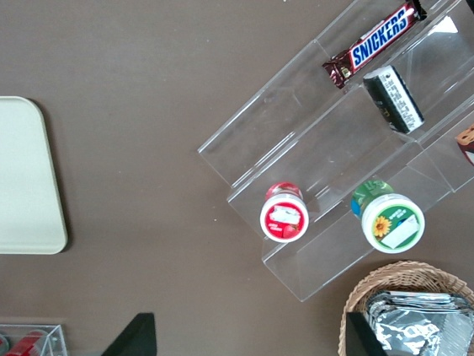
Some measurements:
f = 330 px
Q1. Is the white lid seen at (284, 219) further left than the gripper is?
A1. No.

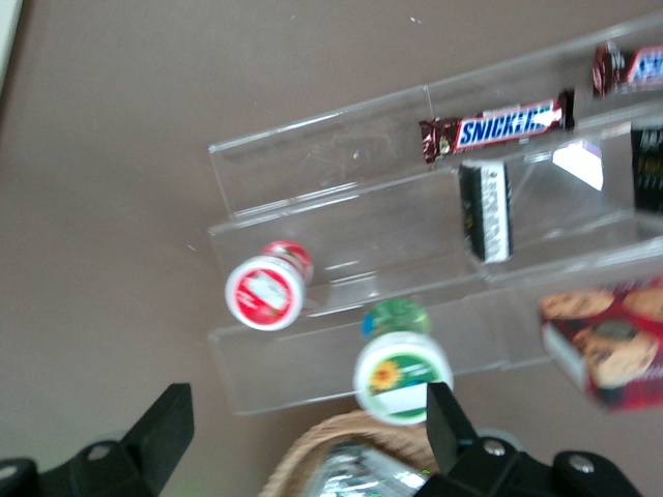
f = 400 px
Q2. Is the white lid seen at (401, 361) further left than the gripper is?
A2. No.

